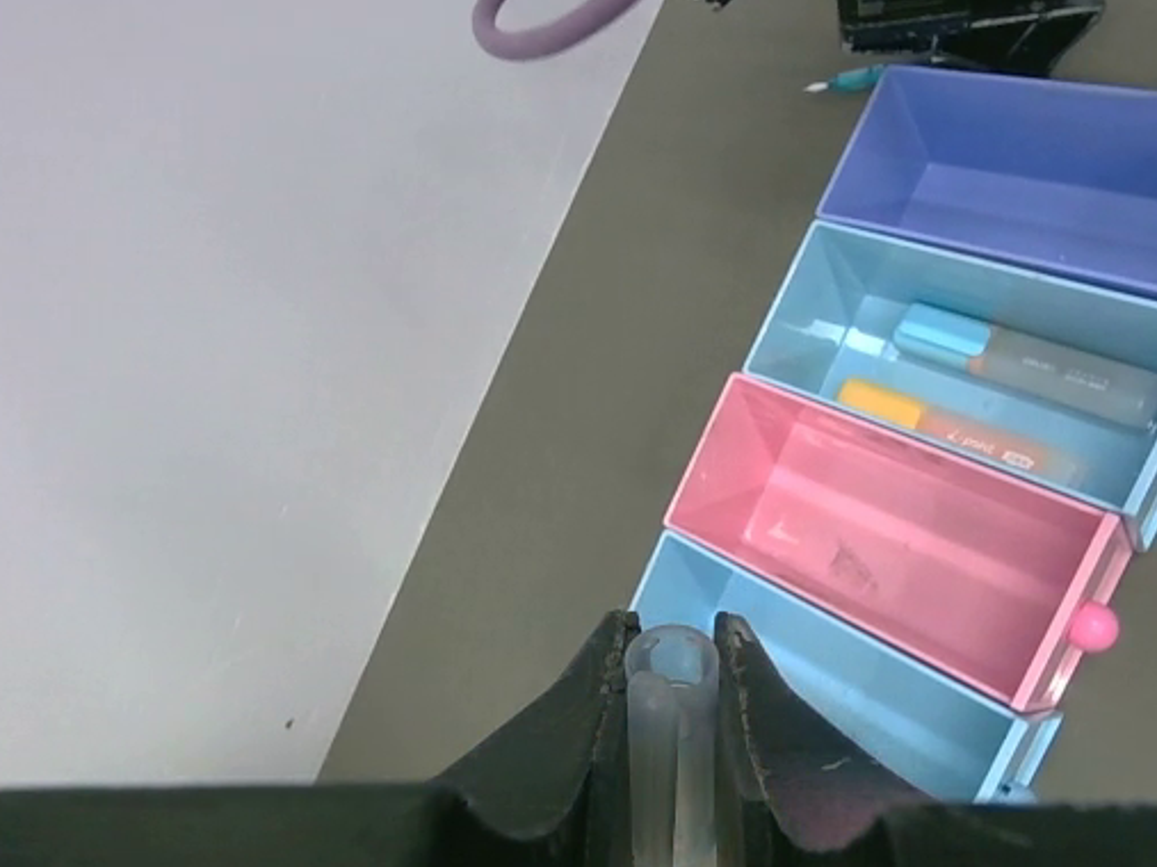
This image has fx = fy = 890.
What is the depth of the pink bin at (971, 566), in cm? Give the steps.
True size: about 18.2 cm
Edges: (699, 442), (1115, 636)
Size in pixels = sqrt((1115 - 699)^2 + (636 - 442)^2) = 459 px
Depth = focal length * true size / size in pixels = 890 * 18.2 / 459 = 35.3 cm
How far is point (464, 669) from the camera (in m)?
0.533
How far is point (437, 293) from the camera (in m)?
0.513
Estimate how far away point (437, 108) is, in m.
0.468
